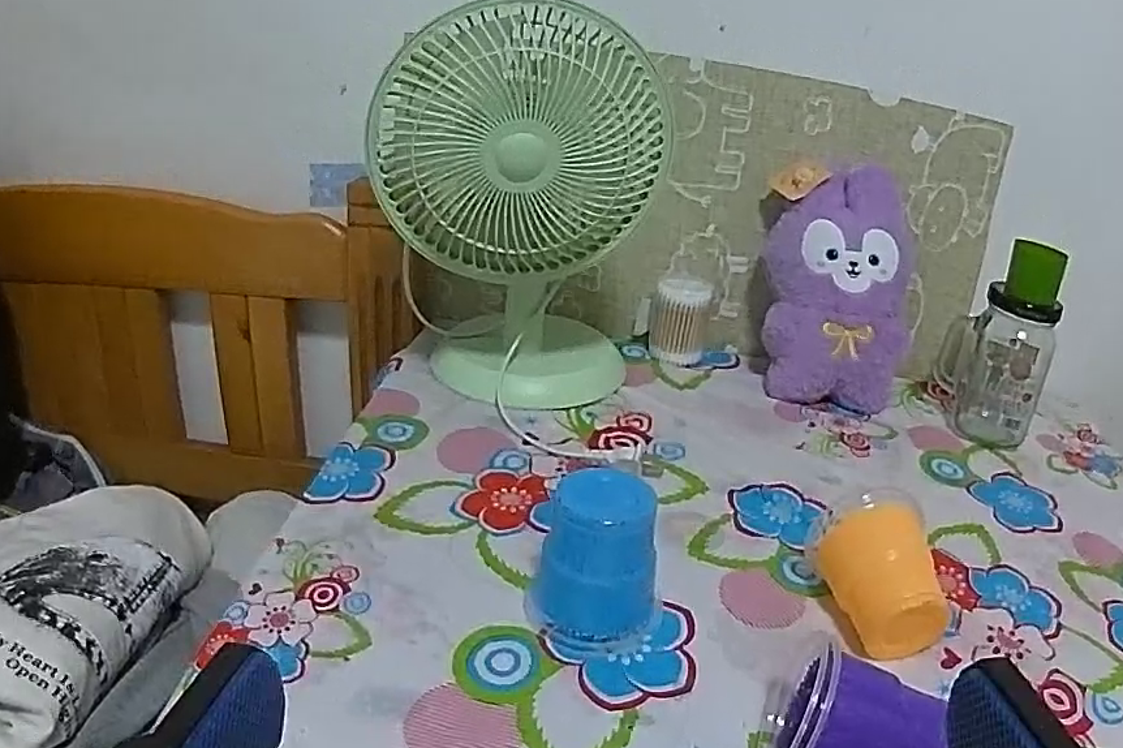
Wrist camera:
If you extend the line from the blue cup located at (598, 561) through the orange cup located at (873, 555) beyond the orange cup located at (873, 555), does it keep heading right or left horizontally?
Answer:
Right
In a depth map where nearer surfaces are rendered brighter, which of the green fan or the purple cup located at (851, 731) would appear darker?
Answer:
The green fan
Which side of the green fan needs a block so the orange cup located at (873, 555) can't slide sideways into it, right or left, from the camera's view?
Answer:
Right
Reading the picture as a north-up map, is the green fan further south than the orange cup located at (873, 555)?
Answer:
No
